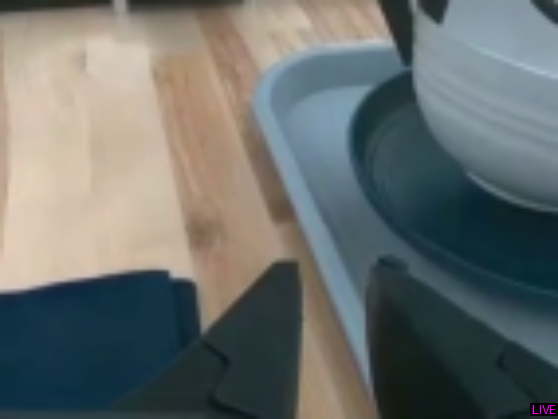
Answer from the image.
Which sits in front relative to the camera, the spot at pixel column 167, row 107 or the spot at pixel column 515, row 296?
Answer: the spot at pixel column 515, row 296
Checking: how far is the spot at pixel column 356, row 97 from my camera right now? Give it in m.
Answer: 0.412 metres
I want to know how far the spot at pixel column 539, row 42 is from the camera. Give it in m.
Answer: 0.338 metres
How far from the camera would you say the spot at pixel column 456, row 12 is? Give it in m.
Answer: 0.327 metres
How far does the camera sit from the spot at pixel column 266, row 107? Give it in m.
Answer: 0.365 metres
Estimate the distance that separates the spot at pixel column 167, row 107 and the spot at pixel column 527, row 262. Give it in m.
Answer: 0.230 metres
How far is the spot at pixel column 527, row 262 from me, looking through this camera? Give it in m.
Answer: 0.296 metres
